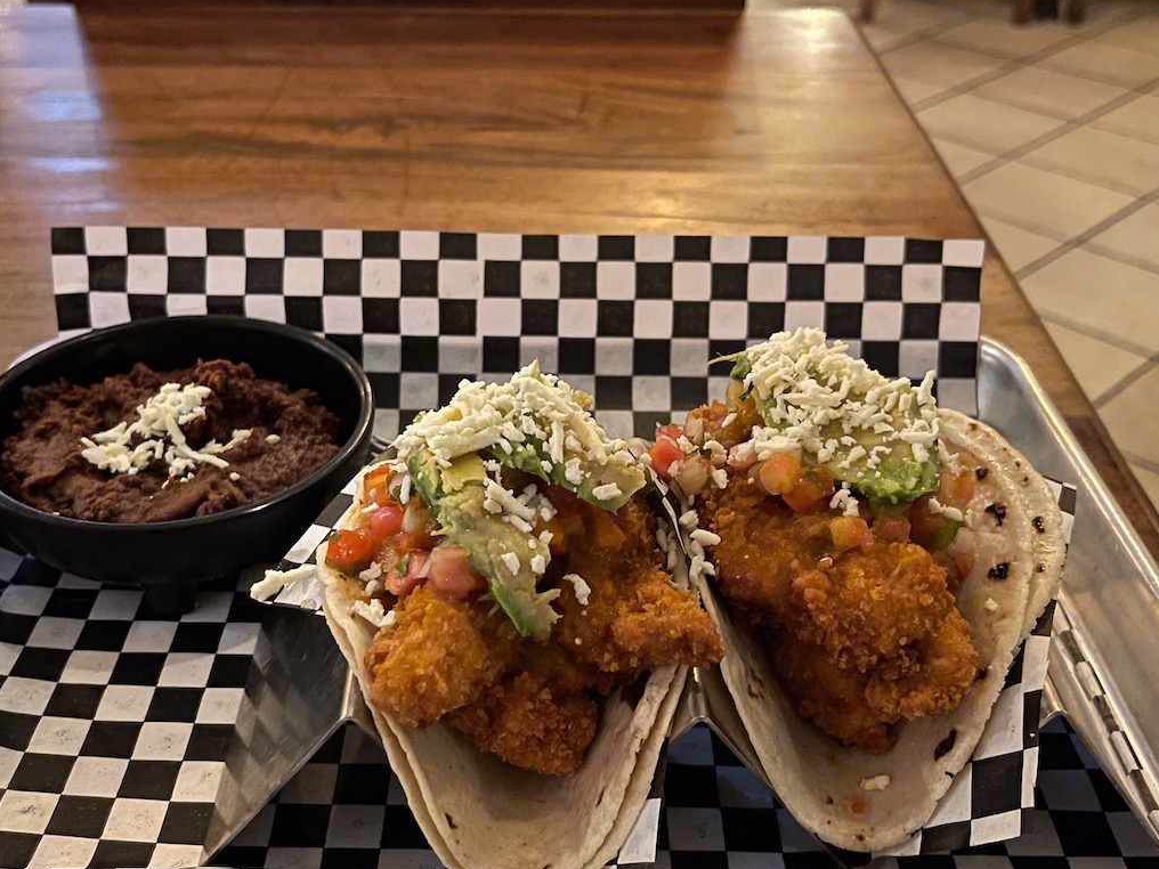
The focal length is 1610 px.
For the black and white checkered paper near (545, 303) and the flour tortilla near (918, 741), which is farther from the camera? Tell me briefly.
The black and white checkered paper is farther.
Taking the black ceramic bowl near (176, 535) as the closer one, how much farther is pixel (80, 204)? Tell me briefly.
Just about 17.6 cm.
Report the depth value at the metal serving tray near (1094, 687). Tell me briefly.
It's about 35.0 cm away.
